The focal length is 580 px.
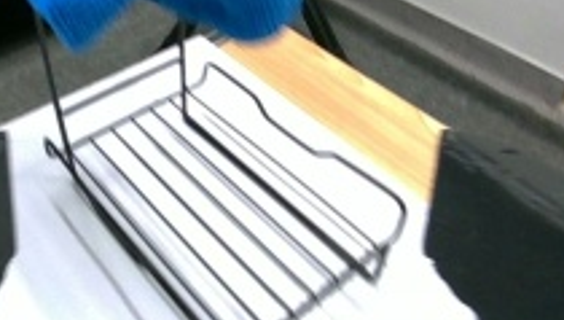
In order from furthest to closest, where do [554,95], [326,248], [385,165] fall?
[554,95], [385,165], [326,248]

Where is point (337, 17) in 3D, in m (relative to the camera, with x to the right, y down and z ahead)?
(0.145, -0.397, 1.661)

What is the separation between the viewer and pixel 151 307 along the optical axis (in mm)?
356

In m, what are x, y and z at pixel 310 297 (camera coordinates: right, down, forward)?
(0.014, 0.077, 0.342)

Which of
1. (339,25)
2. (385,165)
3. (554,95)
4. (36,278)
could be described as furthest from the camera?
(339,25)

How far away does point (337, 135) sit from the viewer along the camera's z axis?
49.5 cm

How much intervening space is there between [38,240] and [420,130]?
314 millimetres

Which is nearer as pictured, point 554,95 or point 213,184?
point 213,184

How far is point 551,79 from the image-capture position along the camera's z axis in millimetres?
1416

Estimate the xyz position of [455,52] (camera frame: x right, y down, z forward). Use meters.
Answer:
(0.417, -0.269, 1.539)

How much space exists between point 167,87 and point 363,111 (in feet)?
0.557

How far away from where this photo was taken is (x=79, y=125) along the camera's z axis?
460 mm

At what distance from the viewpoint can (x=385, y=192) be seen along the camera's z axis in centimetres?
43.8

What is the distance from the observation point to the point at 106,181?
1.384 ft

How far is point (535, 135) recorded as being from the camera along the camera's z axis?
1379 millimetres

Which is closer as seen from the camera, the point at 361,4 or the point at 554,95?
the point at 554,95

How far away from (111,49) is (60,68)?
0.148 metres

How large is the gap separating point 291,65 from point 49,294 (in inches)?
12.25

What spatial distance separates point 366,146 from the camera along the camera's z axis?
487mm

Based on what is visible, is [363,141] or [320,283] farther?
[363,141]

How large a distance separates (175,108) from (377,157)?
166 millimetres

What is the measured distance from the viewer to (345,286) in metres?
0.382

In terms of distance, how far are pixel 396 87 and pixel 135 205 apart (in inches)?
44.40
